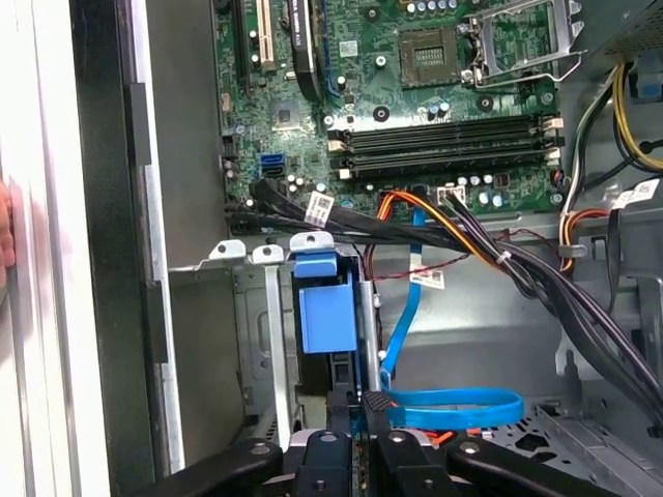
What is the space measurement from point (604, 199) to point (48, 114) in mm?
442

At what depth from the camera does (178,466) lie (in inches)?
6.15

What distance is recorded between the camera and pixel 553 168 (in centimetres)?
29.1

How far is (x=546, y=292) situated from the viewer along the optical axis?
0.230m

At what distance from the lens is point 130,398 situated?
150mm

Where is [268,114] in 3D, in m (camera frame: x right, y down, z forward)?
(-0.045, -0.103, 0.305)

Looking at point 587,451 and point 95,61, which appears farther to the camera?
point 587,451

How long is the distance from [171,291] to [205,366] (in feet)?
0.323

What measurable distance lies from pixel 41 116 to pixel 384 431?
14.74 inches

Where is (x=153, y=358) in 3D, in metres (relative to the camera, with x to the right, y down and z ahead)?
(-0.066, 0.040, 0.154)

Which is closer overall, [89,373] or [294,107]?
[294,107]

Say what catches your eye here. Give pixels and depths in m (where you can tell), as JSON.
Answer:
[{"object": "green motherboard", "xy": [415, 94], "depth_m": 0.297}, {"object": "flat blue disk wire", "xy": [456, 406]}]

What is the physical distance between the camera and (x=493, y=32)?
29.2cm

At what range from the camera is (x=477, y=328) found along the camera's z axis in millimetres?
312

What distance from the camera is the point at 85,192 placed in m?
0.151

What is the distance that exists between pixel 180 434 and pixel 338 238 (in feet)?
0.433

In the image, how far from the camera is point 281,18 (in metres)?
0.299
